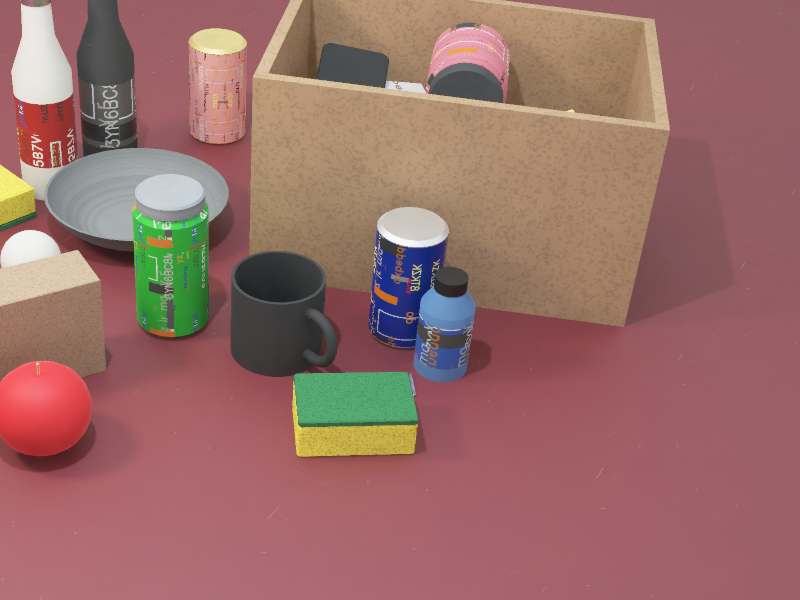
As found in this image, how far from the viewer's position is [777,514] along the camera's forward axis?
1054mm

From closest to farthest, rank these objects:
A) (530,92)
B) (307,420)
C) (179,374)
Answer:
(307,420) → (179,374) → (530,92)

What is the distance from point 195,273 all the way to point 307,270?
10.3 cm

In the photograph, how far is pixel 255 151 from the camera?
1.19 meters

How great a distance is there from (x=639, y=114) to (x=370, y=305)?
337 mm

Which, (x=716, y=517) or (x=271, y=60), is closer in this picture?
(x=716, y=517)

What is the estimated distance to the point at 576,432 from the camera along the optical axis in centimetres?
111.8

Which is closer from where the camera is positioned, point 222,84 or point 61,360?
point 61,360

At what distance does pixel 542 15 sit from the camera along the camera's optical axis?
4.398 ft

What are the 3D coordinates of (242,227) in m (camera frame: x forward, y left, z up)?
(1.346, 0.168, 0.078)

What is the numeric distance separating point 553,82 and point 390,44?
0.18 m

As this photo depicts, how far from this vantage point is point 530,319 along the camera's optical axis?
1.25 metres

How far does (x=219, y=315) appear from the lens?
3.983 feet

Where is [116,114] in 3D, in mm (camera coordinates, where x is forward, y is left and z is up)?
(1359, 306, 200)

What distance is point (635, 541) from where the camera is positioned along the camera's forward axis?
39.93 inches

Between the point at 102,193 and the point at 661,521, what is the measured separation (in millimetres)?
692

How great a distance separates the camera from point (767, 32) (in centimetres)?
192.0
